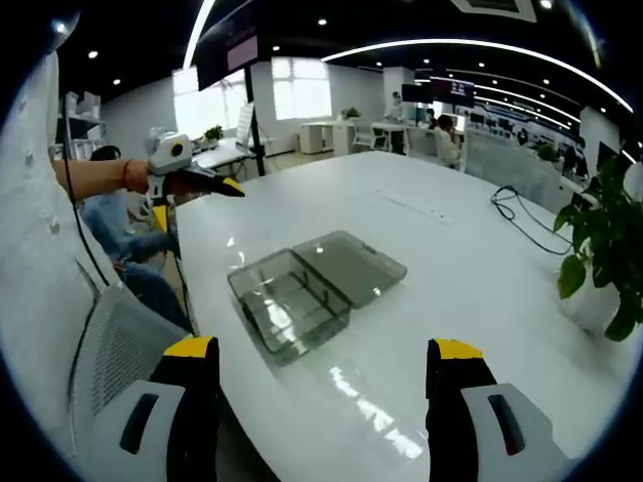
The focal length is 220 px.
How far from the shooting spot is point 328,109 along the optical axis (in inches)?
199.82

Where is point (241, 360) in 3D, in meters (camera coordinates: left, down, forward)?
(0.103, 0.152, 0.234)

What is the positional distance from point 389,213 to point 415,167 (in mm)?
543

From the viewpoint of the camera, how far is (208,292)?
33.9 cm

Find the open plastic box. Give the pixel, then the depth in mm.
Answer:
(291, 302), 317 mm

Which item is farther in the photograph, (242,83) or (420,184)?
(242,83)

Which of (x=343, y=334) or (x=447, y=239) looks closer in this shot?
(x=343, y=334)

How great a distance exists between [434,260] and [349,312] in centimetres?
22.3

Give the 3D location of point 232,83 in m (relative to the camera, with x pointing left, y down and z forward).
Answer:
(2.003, -3.538, 3.624)

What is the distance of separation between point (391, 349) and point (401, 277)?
0.109 metres

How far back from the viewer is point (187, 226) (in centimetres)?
56.7

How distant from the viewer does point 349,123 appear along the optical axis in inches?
134.58

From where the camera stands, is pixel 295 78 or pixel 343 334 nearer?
pixel 343 334

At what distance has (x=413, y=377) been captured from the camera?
20.0 cm

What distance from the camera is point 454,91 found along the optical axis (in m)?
1.761

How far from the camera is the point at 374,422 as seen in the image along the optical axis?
0.534ft

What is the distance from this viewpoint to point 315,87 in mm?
4611

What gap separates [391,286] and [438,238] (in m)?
0.223
